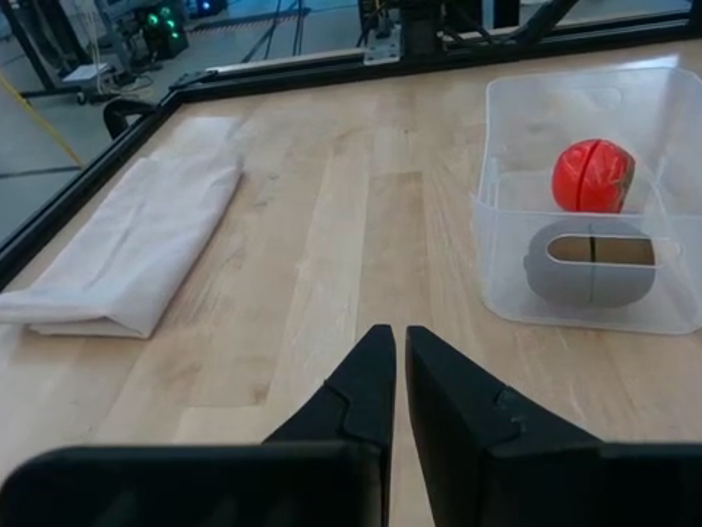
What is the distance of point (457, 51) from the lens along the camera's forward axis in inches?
25.12

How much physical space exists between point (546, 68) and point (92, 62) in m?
4.08

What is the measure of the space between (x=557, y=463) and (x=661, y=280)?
0.755 ft

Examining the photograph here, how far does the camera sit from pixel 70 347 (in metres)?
0.32

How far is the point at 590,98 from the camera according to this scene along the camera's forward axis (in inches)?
14.32

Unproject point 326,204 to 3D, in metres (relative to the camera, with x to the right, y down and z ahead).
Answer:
(-0.021, -0.051, 0.415)

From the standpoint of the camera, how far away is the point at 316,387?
0.26 metres

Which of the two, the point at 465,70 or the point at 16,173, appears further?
the point at 16,173

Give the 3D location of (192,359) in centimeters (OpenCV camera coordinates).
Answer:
(-9.9, 6.0, 29.6)

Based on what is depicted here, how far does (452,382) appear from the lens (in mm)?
75

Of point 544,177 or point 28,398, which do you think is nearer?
point 28,398

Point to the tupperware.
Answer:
(633, 205)

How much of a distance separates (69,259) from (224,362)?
19.0 cm

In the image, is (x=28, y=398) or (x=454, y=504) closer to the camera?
(x=454, y=504)

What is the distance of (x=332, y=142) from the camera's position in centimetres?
51.5

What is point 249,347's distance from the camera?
0.971 feet

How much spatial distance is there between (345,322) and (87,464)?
0.873 ft

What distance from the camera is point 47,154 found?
3.00 metres
